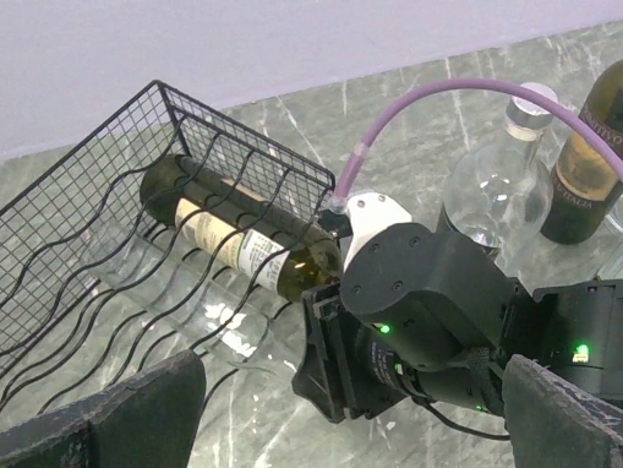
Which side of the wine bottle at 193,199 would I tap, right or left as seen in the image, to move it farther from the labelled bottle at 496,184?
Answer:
right
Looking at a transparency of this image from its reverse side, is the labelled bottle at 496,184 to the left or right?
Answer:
left
